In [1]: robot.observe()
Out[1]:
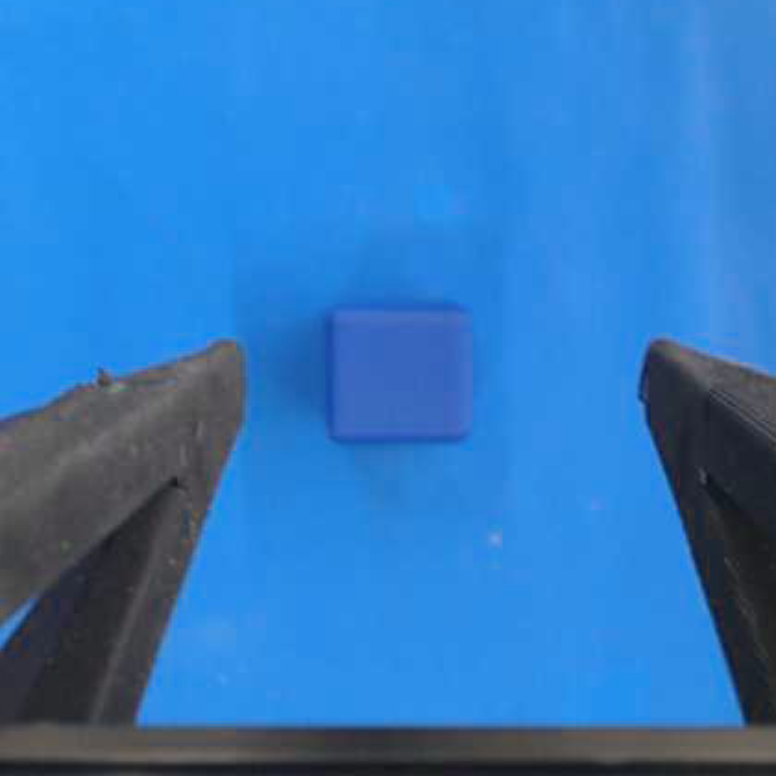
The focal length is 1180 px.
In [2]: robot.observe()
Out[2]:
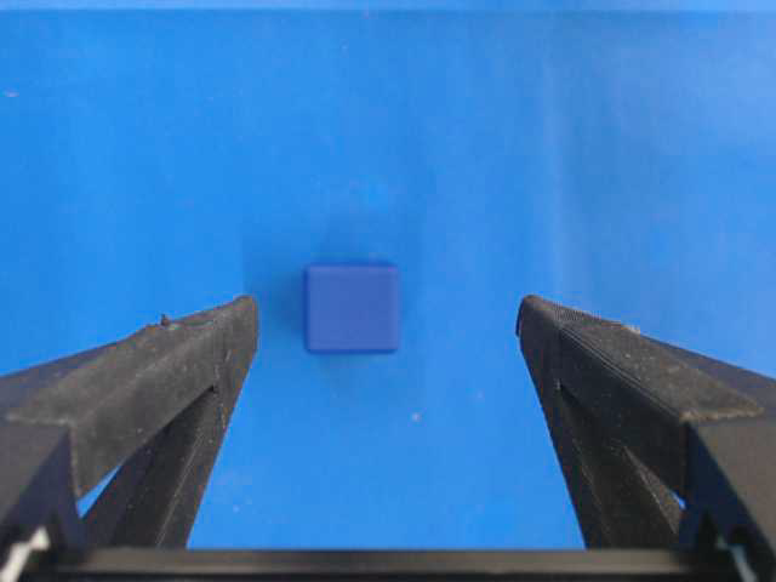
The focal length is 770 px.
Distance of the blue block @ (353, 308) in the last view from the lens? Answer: 307mm
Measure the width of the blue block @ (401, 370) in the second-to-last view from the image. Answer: 38mm
